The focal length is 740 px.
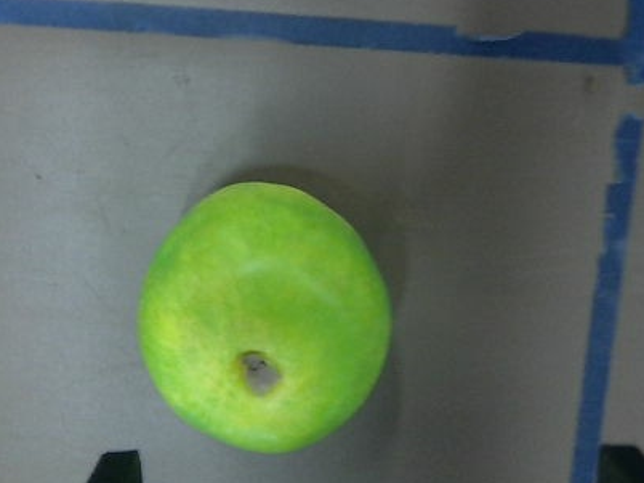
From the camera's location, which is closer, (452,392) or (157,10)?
(157,10)

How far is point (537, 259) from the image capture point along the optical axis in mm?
272

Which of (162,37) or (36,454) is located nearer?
(162,37)

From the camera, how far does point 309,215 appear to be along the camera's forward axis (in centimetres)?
22.3

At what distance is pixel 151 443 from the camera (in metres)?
0.29

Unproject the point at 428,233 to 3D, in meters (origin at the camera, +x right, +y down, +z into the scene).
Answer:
(0.038, -0.003, 0.269)

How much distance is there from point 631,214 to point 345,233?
0.11 meters

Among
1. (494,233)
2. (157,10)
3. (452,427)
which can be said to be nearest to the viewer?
(157,10)

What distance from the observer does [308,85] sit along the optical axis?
0.25 m

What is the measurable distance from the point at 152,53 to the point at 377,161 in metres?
0.09

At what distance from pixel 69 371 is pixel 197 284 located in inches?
3.96

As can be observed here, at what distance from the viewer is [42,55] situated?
0.818 ft

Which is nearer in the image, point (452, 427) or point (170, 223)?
point (170, 223)

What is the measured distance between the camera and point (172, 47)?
0.25m

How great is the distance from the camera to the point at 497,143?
0.26 meters

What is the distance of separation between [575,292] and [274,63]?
137 mm

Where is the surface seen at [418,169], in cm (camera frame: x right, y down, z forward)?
(3.4, -2.6, 26.2)

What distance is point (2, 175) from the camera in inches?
10.23

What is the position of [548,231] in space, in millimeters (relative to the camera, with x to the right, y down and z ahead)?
(81, -4, 269)

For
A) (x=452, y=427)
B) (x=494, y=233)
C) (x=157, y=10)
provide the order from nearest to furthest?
(x=157, y=10), (x=494, y=233), (x=452, y=427)

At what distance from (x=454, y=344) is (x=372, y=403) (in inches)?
1.51

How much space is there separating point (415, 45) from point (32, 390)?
189 mm

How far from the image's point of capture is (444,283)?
0.27 metres
